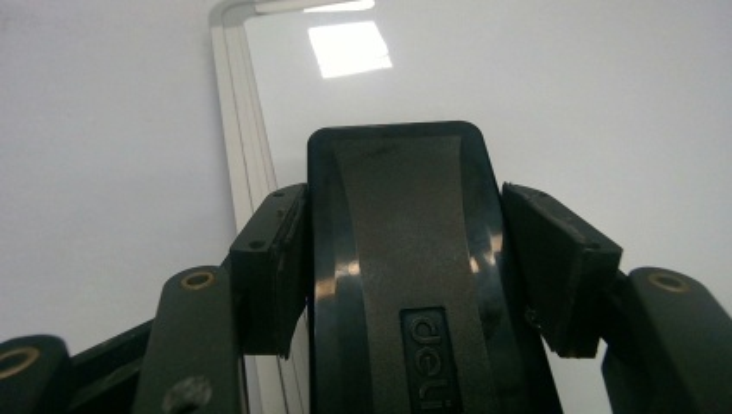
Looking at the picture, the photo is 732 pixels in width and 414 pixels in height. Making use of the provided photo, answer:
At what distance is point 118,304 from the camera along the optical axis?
131 millimetres

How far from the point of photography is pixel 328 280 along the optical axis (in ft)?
0.26

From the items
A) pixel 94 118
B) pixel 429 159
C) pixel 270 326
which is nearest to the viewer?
pixel 270 326

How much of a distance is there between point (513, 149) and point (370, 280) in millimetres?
116

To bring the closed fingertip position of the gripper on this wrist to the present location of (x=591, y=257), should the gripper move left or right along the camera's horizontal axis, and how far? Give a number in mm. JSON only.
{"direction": "right", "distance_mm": 29}

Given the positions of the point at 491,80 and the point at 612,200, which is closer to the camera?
the point at 612,200

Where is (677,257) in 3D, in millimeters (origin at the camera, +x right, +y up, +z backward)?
(118, -19, -141)

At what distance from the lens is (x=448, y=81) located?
7.31 inches

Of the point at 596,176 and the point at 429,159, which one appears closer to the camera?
the point at 429,159

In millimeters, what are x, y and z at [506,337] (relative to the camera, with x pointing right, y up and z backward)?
(27, -25, -73)

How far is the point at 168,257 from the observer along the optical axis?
0.460 feet

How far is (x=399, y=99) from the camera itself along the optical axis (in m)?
0.18

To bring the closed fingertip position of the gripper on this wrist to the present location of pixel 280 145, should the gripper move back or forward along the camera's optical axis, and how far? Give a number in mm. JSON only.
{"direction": "forward", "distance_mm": 50}

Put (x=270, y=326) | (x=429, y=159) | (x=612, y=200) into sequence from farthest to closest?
1. (x=612, y=200)
2. (x=429, y=159)
3. (x=270, y=326)

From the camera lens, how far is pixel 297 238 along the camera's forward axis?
8.1cm

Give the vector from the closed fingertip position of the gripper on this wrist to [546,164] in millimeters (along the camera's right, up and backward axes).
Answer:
(68, 20, -50)

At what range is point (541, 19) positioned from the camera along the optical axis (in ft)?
0.70

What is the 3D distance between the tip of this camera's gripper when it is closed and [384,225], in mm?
28

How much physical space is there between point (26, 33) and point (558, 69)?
28.5 cm

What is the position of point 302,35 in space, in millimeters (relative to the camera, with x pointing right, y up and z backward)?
(-34, 92, -200)

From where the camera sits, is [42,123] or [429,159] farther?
[42,123]

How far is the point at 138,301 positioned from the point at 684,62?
0.28 m

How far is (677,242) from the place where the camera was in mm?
144

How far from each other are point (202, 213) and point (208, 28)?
4.81 inches

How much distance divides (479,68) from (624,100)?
0.07 m

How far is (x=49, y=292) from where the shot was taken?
0.13 meters
